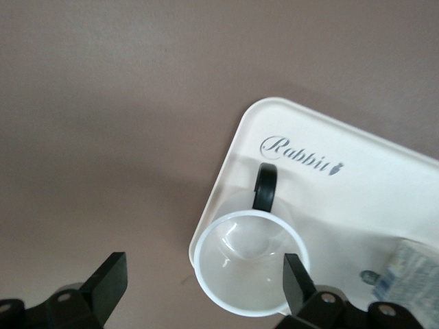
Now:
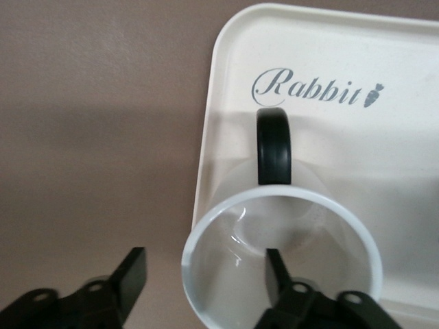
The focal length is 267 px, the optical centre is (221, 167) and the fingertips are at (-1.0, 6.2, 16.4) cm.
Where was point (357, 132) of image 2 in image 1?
[321, 189]
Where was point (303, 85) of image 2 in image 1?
[294, 151]
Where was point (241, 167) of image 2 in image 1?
[242, 194]
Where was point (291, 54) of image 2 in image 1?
[290, 130]
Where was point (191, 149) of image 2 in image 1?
[210, 173]
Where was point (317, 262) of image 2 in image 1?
[277, 269]
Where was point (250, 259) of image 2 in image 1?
[233, 258]
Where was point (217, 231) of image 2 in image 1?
[214, 233]
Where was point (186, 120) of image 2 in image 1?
[213, 153]
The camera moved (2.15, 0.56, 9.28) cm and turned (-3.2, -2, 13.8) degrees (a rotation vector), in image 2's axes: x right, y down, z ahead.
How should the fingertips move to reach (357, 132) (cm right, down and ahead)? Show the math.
In image 1: (321, 189)
Lens distortion: small
With the camera's turn undone = (321, 189) rotated by (3.2, 2, -13.8) degrees = (332, 148)
Shift in x = 332 - 357 = -25 px
Pixels from centre = 332 - 221 = 111 px
Depth = (focal length * move right - pixels from centre * move ahead) / shift = (267 * 2.15 - 111 * 9.28) / (-25) = (574.05 - 1030.08) / (-25) = -456.03 / (-25) = 18.2 cm
Right of the camera = (x - centre x) * depth / focal length = (357 - 221) * 18.2 / 267 = 9.3 cm
Down from the camera = (y - centre y) * depth / focal length = (132 - 167) * 18.2 / 267 = -2.4 cm
Offset = (right, down, depth) - fingertips = (9.3, -2.4, 18.2) - (-1.0, 6.2, 16.4) = (10.3, -8.6, 1.8) cm
Is that point where the fingertips would close? no
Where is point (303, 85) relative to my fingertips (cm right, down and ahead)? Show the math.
In image 1: (294, 151)
Lens distortion: small
With the camera's turn undone = (294, 151) rotated by (3.2, 2, -13.8) degrees = (297, 117)
Shift in y = 117 - 85 = 32 px
Pixels from centre = 117 - 167 = -50 px
Depth = (focal length * move down - pixels from centre * move ahead) / shift = (267 * 0.56 - (-50) * 9.28) / 32 = (149.52 - (-464)) / 32 = 613.52 / 32 = 19.2 cm
Right of the camera = (x - centre x) * depth / focal length = (303 - 221) * 19.2 / 267 = 5.9 cm
Down from the camera = (y - centre y) * depth / focal length = (85 - 167) * 19.2 / 267 = -5.9 cm
Offset = (right, down, depth) - fingertips = (5.9, -5.9, 19.2) - (-1.0, 6.2, 16.4) = (6.9, -12.1, 2.8) cm
Is that point where the fingertips would close? no
